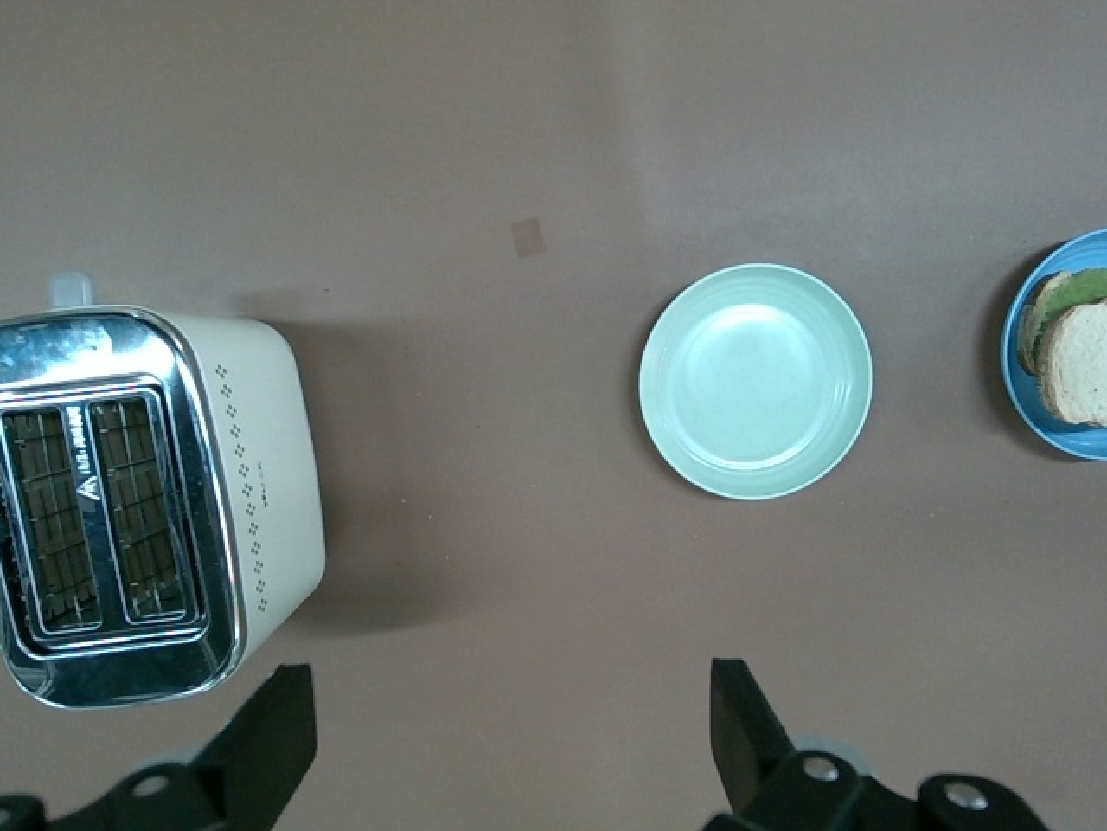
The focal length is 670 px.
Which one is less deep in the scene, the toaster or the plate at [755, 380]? toaster
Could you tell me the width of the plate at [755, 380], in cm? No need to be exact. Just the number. 20
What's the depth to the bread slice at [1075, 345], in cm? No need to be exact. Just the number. 53
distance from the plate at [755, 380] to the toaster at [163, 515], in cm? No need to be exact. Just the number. 46
